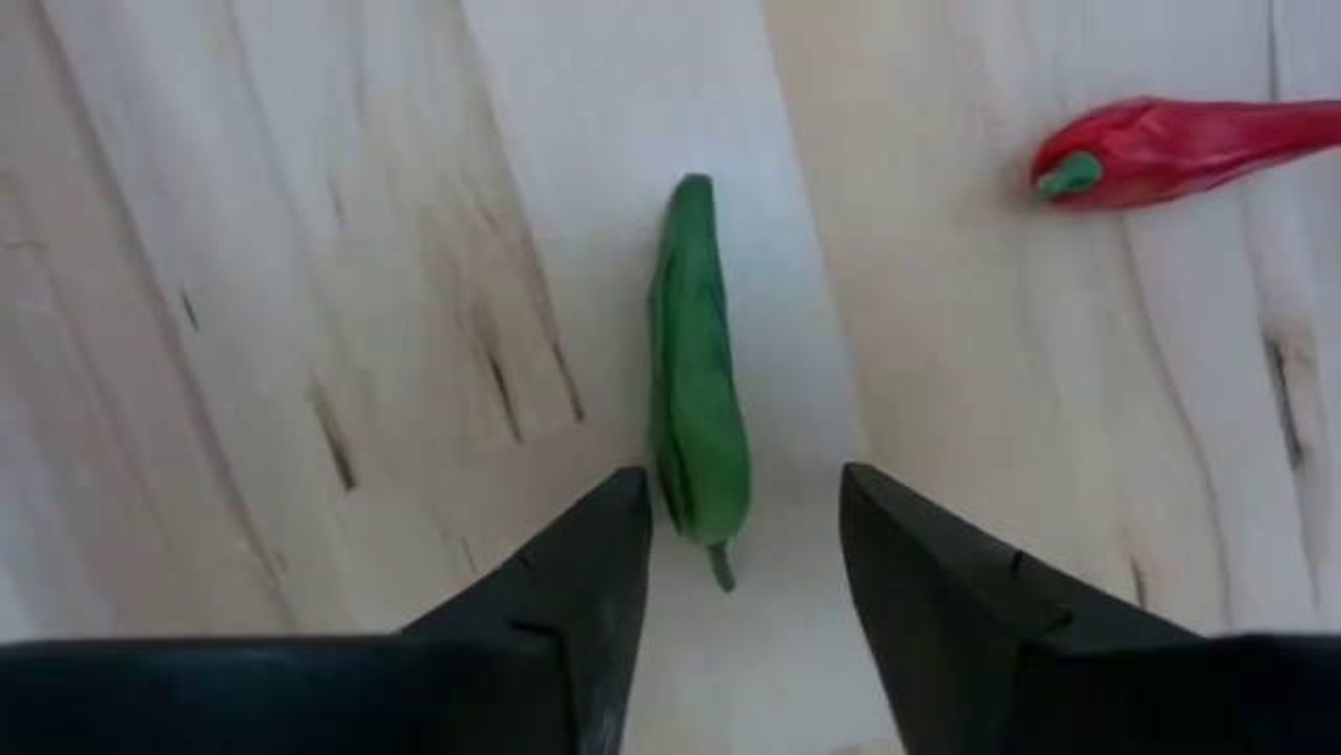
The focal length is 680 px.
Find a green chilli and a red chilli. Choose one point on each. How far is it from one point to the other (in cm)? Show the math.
Green chilli: at (702, 428), depth ≈ 9.7 cm
Red chilli: at (1184, 143), depth ≈ 10.5 cm
Gap across the image ≈ 8.7 cm
Depth gap = 10.5 - 9.7 = 0.8 cm
Total distance = √(gap across the image² + depth gap²) = √(8.7² + 0.8²) = 8.7 cm
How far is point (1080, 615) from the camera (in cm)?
6.1
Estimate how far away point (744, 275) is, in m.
0.107
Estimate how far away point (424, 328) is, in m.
0.101
